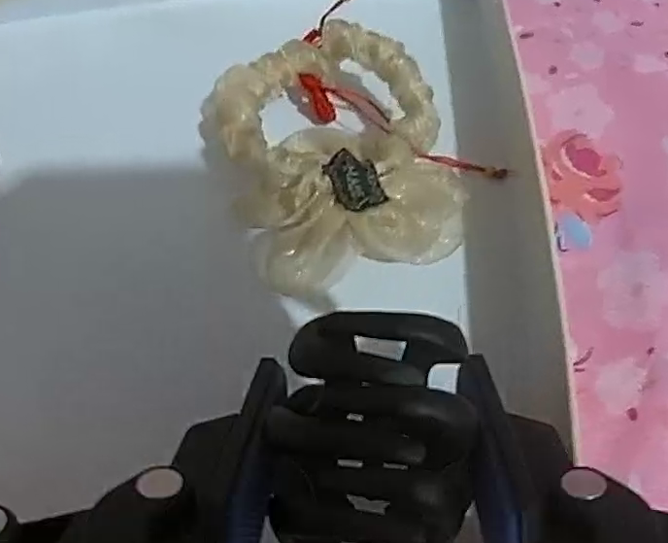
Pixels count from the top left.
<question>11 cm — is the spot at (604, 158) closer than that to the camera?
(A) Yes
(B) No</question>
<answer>B</answer>
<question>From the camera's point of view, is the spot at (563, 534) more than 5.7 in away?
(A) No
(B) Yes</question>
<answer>A</answer>
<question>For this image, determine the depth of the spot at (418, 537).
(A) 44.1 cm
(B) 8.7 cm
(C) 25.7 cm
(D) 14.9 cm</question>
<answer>B</answer>
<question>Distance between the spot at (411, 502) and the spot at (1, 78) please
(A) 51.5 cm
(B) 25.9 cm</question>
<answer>B</answer>
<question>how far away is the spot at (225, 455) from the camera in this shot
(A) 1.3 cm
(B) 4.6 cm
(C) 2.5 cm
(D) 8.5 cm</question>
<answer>D</answer>
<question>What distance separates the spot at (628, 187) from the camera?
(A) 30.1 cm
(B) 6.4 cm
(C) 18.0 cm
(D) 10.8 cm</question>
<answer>C</answer>
